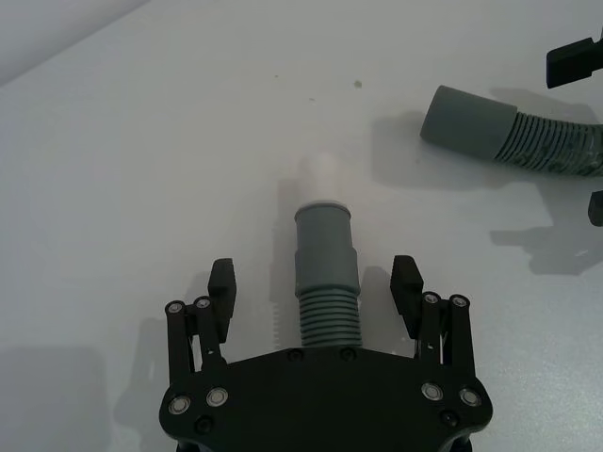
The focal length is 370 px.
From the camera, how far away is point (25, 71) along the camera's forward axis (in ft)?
0.584

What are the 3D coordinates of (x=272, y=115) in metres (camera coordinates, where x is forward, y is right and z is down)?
(0.178, -0.013, -0.054)

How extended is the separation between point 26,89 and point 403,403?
204 millimetres

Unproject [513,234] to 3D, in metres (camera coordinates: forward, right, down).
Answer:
(0.162, 0.094, 0.003)

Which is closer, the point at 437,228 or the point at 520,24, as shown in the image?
the point at 437,228

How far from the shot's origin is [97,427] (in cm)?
11.3

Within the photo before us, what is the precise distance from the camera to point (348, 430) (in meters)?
0.076

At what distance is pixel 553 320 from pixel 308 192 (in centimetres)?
10.9

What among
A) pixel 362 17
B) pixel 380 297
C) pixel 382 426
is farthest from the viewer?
pixel 362 17

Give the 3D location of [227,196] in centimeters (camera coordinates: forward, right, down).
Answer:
(15.5, -3.0, -1.3)

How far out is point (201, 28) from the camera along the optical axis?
0.666 feet

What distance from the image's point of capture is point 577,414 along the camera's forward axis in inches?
5.10

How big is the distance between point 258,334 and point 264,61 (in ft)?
0.461

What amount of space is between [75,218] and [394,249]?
0.127m

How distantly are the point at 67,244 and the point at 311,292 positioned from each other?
0.095 m

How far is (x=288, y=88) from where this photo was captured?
18.8cm

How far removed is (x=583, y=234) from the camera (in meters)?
0.166

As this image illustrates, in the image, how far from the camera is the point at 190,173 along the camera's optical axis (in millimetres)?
158

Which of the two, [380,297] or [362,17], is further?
[362,17]

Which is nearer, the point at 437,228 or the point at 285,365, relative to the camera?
the point at 285,365

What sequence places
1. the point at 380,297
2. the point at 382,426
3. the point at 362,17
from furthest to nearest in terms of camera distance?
the point at 362,17
the point at 380,297
the point at 382,426

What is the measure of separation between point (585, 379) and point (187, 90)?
207mm

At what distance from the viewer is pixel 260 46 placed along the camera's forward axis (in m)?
0.200
